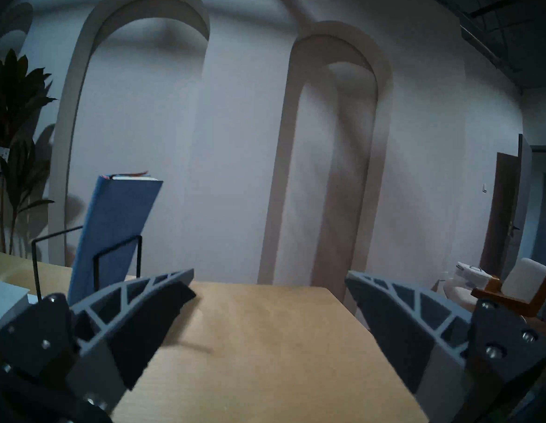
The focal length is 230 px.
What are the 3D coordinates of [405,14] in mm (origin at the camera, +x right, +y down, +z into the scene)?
(1063, -1563, 1447)

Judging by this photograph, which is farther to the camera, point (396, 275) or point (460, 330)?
point (396, 275)

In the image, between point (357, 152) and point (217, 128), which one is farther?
point (357, 152)

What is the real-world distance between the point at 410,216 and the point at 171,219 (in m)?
1.72

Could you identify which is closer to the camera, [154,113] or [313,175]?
[154,113]

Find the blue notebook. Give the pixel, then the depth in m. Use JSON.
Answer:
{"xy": [115, 232], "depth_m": 0.284}

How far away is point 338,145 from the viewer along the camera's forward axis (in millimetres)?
1646

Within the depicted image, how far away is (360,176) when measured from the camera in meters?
1.72

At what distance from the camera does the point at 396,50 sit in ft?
4.79

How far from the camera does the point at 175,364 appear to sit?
0.921ft

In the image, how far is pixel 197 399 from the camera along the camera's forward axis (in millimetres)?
232

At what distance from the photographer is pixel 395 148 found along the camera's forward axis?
1550 mm

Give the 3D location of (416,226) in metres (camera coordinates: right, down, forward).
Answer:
(1.125, 0.119, 1.692)

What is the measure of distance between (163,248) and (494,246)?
11.392 ft

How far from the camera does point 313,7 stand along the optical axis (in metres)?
1.28

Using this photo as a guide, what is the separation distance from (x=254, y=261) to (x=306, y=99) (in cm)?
116.6

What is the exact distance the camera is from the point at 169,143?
4.481 ft

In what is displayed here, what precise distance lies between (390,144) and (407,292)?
5.646 ft
